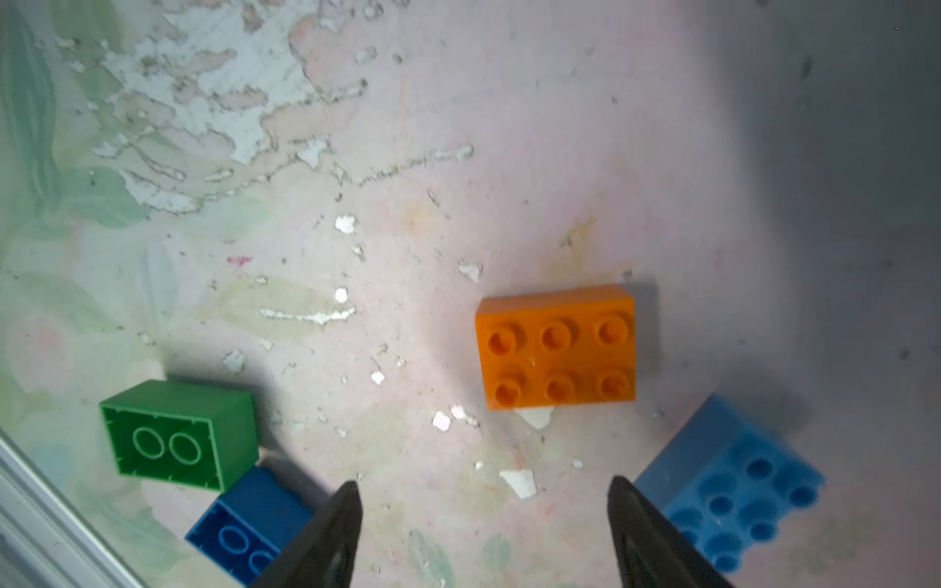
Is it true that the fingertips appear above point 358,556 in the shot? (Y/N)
Y.
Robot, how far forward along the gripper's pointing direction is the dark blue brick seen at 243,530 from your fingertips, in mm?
Approximately 23mm.
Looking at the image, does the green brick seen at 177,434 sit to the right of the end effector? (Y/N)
N.
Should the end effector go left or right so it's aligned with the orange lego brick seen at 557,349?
Right, judging by the image.
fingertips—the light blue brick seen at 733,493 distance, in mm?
84mm.
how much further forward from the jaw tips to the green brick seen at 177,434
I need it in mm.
The green brick seen at 177,434: 31mm.
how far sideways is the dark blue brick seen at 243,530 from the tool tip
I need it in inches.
4.0in left to line up with the dark blue brick seen at 243,530.
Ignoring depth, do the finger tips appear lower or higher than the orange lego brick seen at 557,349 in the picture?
The finger tips are lower in the picture.
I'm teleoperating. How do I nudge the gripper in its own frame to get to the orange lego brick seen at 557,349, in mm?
In the gripper frame, the offset from the fingertips to the orange lego brick seen at 557,349 is 24mm right, 32mm up and 22mm forward.
